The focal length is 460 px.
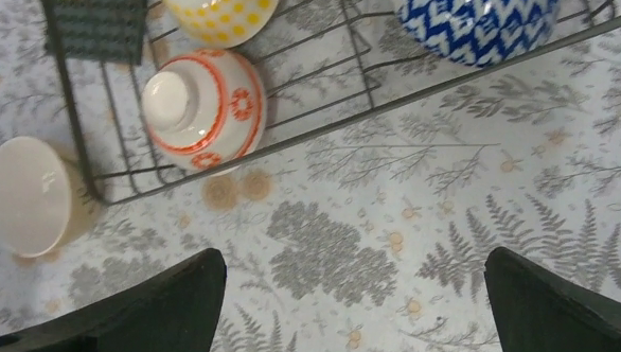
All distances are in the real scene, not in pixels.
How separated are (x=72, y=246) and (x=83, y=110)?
5.95 inches

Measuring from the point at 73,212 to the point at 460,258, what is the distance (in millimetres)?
357

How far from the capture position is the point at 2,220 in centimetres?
50.0

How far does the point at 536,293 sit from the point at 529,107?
0.28 metres

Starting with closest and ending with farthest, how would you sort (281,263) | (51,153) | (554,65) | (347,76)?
1. (554,65)
2. (347,76)
3. (281,263)
4. (51,153)

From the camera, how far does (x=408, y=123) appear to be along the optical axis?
38.1cm

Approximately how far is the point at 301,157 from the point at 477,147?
0.508 ft

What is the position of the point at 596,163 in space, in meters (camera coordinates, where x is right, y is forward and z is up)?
(0.214, 0.323, 0.010)

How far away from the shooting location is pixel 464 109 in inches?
14.29

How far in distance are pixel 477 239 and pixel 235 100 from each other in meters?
0.23

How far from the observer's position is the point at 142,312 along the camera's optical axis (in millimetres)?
96

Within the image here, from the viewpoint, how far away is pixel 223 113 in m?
0.38

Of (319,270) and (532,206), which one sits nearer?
(532,206)

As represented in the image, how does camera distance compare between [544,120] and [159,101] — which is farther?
[159,101]

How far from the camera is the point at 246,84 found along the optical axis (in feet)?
1.28

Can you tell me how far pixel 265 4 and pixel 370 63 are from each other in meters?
0.10

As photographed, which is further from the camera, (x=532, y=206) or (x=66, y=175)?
(x=66, y=175)

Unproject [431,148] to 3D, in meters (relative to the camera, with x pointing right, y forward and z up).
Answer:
(0.101, 0.373, 0.022)

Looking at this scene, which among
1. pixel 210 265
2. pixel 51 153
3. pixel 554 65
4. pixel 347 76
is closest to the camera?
pixel 210 265

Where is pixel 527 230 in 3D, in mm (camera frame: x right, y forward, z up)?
(170, 342, -43)

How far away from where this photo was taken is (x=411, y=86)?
38.1cm

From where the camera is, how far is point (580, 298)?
0.299ft

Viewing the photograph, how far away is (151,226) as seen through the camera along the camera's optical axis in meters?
0.49
